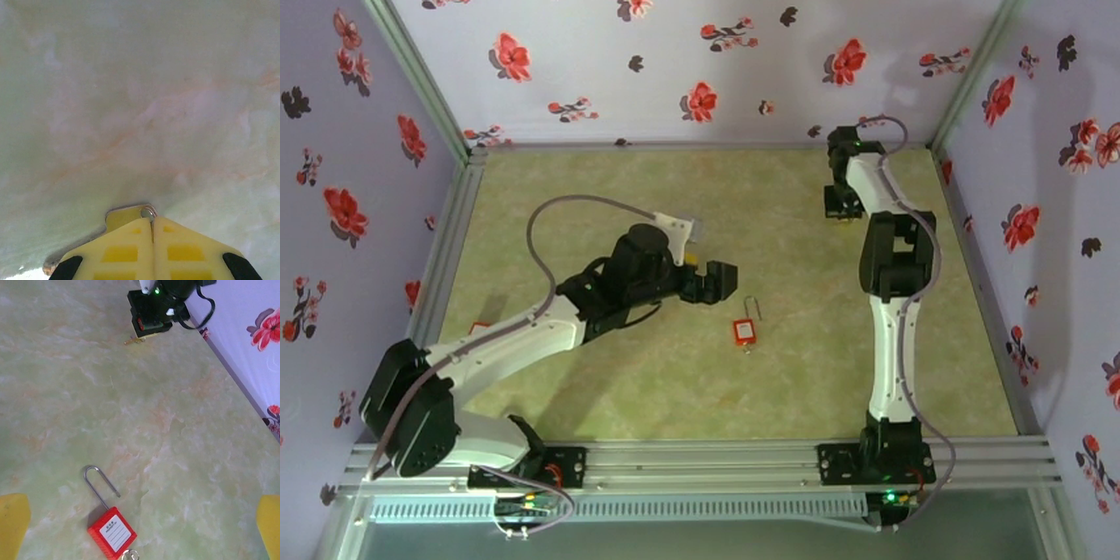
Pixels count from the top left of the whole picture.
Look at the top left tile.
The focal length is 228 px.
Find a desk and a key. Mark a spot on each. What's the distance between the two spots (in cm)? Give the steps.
Desk: pixel (193, 88), depth ≈ 9.5 cm
Key: pixel (126, 216), depth ≈ 9.7 cm
Gap across the image ≈ 6.1 cm
Depth gap = 9.7 - 9.5 = 0.2 cm
Straight-line distance = sqrt(gap across the image^2 + depth gap^2) = sqrt(6.1^2 + 0.2^2) = 6.1 cm
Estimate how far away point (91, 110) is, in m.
0.09
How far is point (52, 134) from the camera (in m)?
0.09
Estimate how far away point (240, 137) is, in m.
0.11
